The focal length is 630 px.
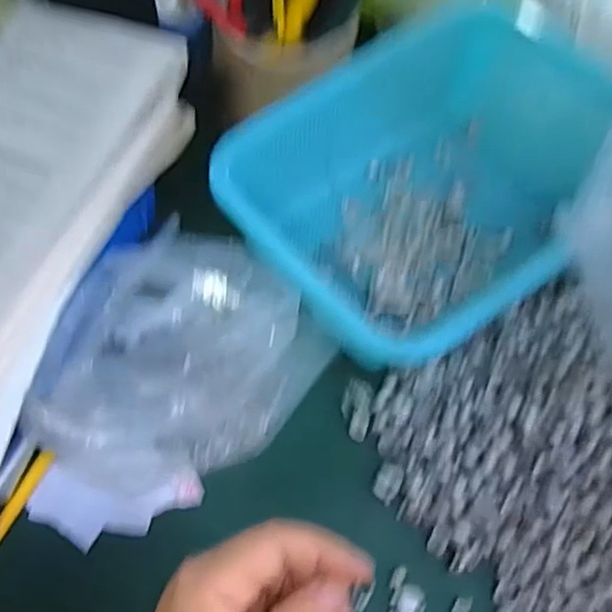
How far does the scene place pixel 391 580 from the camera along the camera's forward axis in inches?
14.46

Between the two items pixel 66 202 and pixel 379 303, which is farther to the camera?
pixel 379 303

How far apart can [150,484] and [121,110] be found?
0.217 m

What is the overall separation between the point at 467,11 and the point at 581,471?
338 mm

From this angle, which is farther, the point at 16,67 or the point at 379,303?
the point at 379,303

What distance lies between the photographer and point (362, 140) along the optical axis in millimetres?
527

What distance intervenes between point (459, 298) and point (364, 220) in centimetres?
9.0

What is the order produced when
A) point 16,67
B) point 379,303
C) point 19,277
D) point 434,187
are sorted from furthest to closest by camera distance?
point 434,187
point 379,303
point 16,67
point 19,277

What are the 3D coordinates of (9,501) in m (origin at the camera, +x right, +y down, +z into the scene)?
(-0.184, 0.120, 0.352)

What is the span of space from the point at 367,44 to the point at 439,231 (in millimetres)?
142

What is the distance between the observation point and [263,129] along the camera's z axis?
1.521 feet

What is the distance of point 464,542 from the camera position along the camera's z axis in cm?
38.3

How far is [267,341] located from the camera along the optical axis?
390 mm

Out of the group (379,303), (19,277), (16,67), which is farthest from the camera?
(379,303)

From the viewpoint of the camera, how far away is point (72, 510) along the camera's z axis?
0.355 meters

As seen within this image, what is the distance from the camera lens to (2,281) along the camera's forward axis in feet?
1.018

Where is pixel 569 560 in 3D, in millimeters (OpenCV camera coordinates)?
(145, 145, 372)

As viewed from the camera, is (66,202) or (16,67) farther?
(16,67)

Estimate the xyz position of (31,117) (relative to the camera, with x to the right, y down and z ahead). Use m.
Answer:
(-0.154, -0.104, 0.353)

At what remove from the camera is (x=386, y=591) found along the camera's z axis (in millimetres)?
364

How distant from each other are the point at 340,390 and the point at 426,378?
54 millimetres

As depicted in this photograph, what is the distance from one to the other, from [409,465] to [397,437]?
0.019 meters

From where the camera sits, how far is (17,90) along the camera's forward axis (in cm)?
36.2
